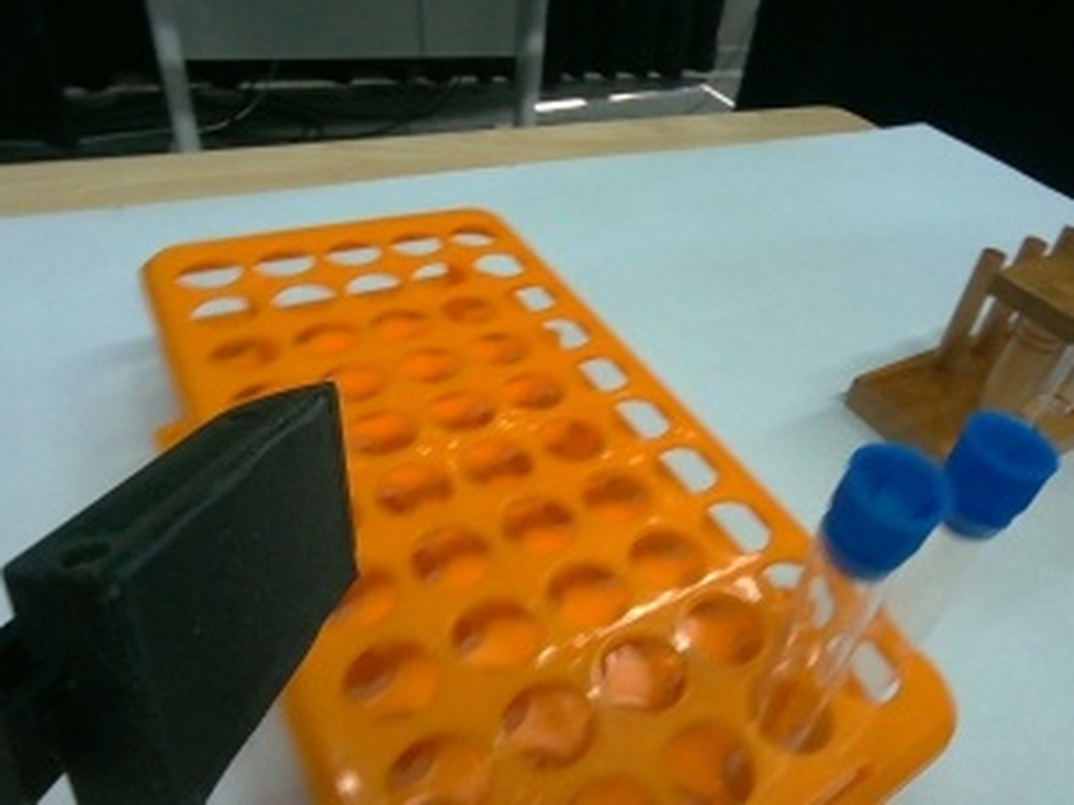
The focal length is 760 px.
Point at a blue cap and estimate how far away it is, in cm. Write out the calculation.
Position in the image: (890, 498)
Opposite edges: (843, 477), (919, 544)
Span in pixels = √((919 - 843)² + (544 - 477)²) = 101 px
Real span ≈ 1.5 cm
Distance from the camera = focal length × real span / span in pixels = 760 × 1.5 / 101 = 11.3 cm
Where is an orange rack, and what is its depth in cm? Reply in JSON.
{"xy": [537, 659], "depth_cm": 15.7}
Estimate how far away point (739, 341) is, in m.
0.35
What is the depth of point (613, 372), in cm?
30.6
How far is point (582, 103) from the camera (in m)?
2.33
